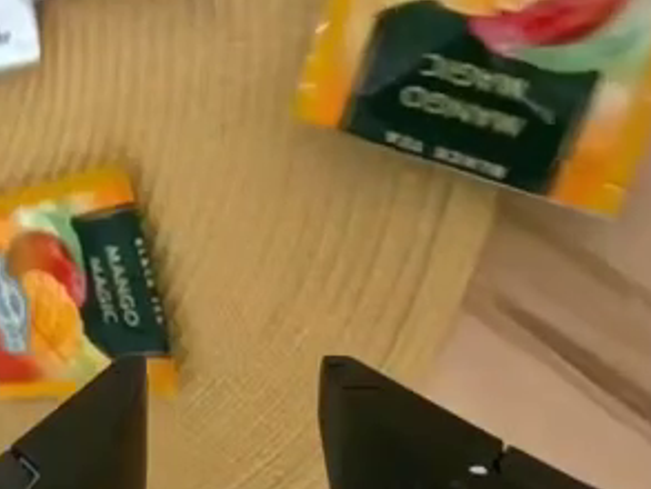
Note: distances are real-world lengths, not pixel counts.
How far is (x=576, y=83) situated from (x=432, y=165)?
0.103 feet

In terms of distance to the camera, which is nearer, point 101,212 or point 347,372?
point 347,372

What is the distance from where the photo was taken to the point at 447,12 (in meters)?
0.15

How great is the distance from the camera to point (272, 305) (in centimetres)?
18.7

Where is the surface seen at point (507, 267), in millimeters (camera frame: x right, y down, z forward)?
(38, 5, 165)

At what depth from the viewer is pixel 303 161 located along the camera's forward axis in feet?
0.57

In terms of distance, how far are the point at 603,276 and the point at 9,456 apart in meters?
0.13

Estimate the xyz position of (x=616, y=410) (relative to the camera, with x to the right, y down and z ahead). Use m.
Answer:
(0.059, 0.035, 0.165)

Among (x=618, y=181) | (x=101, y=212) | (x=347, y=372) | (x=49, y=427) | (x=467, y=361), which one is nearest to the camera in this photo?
(x=49, y=427)

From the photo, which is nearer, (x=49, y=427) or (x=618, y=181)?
(x=49, y=427)

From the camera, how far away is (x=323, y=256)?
17.9 centimetres

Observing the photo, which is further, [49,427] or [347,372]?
[347,372]

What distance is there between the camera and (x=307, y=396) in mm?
190

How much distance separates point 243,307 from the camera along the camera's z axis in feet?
0.62

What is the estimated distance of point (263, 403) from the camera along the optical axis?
0.641 feet

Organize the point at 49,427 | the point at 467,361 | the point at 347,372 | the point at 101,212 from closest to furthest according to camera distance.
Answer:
the point at 49,427 < the point at 347,372 < the point at 467,361 < the point at 101,212

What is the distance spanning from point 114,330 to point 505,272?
4.19 inches

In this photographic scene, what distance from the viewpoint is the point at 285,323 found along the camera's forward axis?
7.37 inches

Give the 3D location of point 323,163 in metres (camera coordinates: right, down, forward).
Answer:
(-0.001, -0.019, 0.174)

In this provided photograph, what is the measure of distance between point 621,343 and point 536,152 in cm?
4.3

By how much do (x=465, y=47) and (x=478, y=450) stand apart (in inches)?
3.76

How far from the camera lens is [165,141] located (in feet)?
0.61
